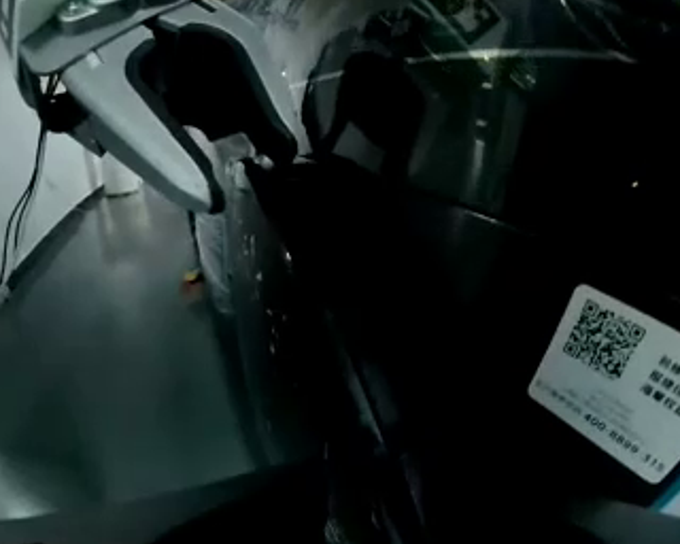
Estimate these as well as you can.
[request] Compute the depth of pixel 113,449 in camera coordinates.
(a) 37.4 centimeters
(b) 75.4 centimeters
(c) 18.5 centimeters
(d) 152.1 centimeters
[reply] b
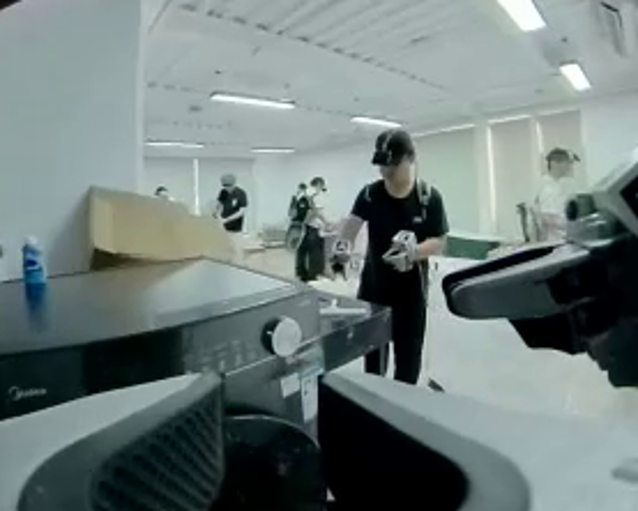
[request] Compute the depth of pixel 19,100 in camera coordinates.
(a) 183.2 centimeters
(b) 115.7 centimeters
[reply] b
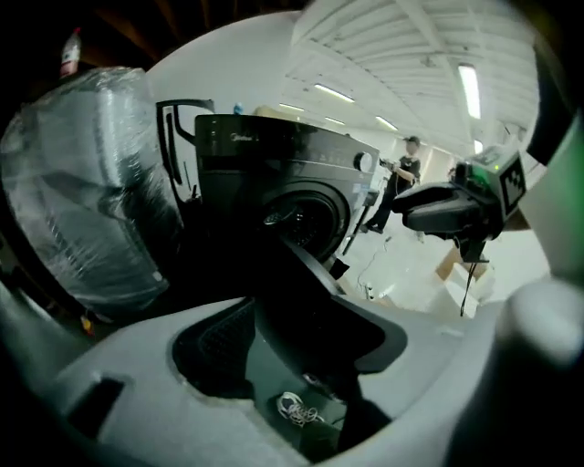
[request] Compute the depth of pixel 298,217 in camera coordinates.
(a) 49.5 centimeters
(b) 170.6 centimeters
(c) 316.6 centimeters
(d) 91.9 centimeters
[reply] a
